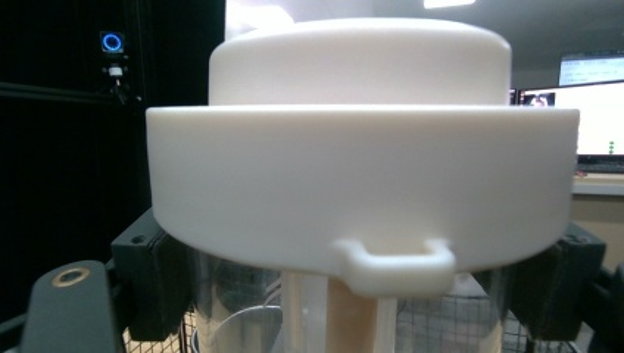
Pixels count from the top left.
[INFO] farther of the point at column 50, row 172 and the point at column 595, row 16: the point at column 595, row 16
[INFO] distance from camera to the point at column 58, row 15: 1.09 metres
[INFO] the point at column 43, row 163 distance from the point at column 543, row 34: 2.81 metres
